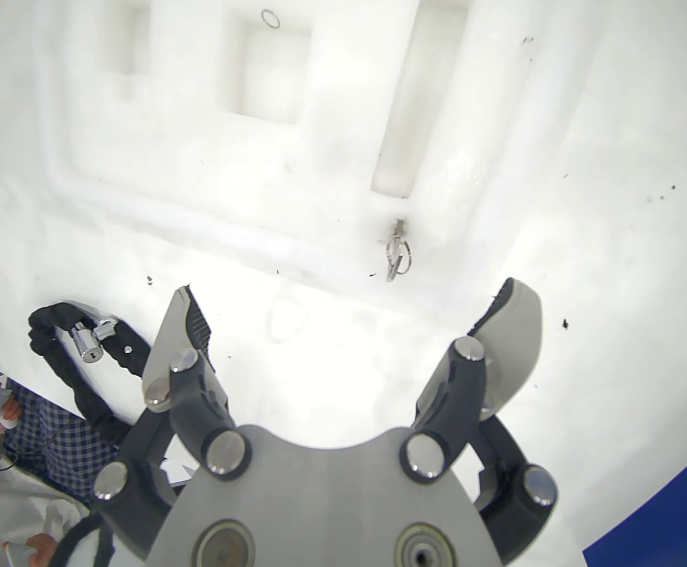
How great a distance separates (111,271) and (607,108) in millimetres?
404

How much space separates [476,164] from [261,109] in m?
0.12

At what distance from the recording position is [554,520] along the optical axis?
272 mm

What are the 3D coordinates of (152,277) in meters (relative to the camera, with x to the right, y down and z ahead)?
(-0.181, -0.006, 0.239)

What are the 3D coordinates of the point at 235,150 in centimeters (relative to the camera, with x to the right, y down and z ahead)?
(-6.5, -7.8, 14.9)

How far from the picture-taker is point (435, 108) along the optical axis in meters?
0.12

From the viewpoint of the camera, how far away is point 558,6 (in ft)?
0.31

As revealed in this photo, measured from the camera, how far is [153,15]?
0.13 metres

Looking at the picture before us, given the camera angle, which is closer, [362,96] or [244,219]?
[362,96]

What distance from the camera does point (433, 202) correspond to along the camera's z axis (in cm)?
14.1

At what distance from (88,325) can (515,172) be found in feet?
1.30

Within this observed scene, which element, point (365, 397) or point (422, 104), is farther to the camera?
point (365, 397)

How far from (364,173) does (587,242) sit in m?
0.15

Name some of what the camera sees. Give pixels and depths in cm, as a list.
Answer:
- small silver key (398, 254): 15.2 cm
- white foam block (172, 172): 15.7 cm

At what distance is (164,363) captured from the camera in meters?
0.09

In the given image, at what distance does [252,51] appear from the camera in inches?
5.12

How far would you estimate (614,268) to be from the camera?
166mm

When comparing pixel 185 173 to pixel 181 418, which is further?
pixel 185 173
